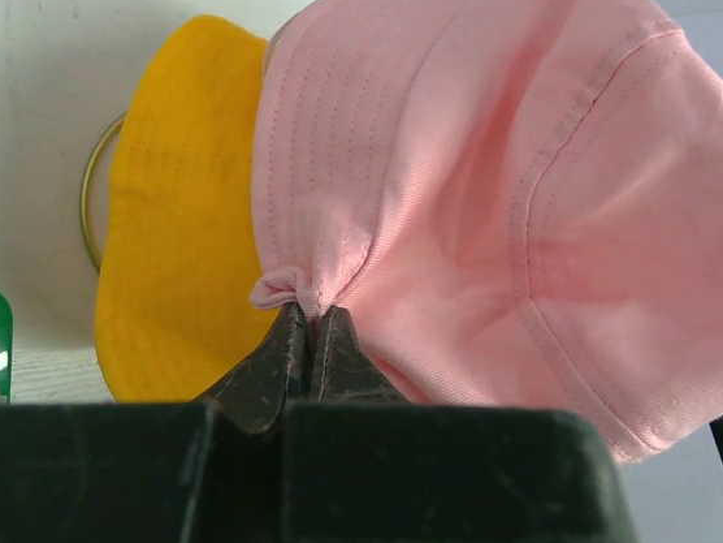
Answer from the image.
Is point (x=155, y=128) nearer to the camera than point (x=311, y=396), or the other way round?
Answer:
Point (x=311, y=396).
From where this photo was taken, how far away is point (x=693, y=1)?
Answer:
About 730 mm.
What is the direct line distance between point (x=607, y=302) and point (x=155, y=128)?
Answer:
About 194 mm.
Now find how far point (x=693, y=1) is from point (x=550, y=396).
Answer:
About 805 mm.
